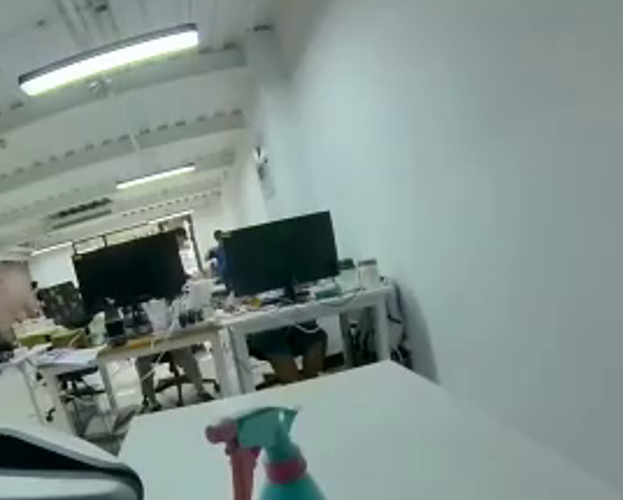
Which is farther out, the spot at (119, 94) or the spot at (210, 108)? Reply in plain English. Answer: That's the spot at (210, 108).
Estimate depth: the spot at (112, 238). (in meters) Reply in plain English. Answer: 4.0 m.
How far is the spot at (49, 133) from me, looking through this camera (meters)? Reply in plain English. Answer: Estimated at 3.0 m.
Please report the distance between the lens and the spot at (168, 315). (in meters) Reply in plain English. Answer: 1.6 m, roughly.
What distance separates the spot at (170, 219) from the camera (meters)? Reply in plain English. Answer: 4.3 m or so.
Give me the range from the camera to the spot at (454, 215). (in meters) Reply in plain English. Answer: About 1.5 m.
